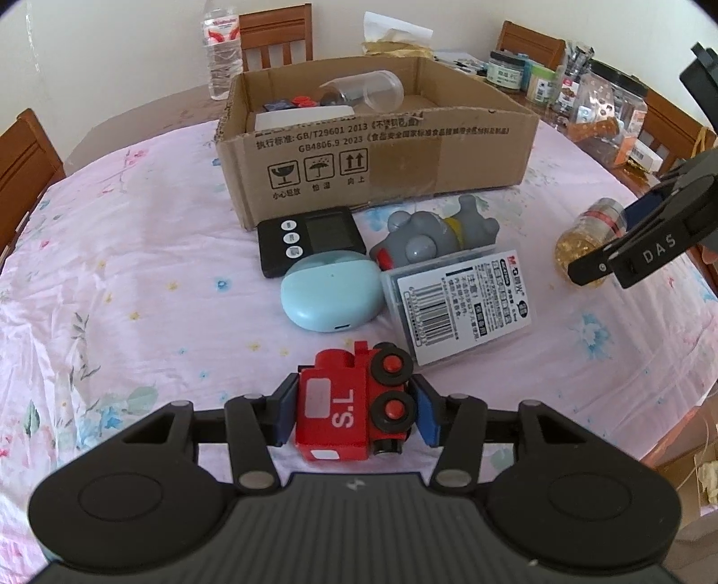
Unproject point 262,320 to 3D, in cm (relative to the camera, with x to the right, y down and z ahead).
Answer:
(-5.4, 1.0, 19.0)

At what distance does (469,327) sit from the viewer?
6.60 inches

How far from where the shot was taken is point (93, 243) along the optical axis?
231 mm

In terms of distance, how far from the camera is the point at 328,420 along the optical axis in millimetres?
124

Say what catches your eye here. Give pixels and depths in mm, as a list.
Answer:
- floral tablecloth [135,270]: 210 mm
- red toy train [355,404]: 127 mm

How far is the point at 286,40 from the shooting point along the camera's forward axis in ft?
3.07

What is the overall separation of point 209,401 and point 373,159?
0.604ft

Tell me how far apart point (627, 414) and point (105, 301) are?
14.04 inches

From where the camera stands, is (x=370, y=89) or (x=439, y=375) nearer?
(x=439, y=375)

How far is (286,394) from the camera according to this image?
0.384 ft

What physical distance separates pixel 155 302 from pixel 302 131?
0.15 meters

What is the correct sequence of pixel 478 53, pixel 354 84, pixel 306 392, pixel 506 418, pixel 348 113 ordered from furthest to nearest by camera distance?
pixel 478 53 → pixel 354 84 → pixel 348 113 → pixel 306 392 → pixel 506 418

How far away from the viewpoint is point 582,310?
0.19m

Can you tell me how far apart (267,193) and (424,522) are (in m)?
0.21

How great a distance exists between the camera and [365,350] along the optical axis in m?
0.15

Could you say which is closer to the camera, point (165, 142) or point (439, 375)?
point (439, 375)

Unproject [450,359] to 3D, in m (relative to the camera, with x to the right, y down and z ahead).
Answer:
(0.051, 0.031, 0.174)

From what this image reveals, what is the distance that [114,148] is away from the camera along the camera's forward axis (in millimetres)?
378
